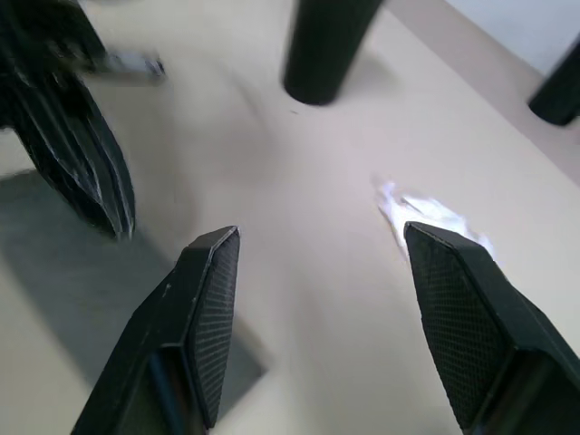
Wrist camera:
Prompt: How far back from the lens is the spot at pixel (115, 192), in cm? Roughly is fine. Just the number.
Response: 15

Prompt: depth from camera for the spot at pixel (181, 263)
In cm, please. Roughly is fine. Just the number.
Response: 7

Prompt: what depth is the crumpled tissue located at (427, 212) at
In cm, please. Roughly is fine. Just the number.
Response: 28

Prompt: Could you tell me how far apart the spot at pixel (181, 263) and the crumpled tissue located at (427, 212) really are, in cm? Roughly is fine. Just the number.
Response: 24

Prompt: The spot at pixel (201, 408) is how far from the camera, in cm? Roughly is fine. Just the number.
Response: 7

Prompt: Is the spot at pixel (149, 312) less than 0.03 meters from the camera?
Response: no

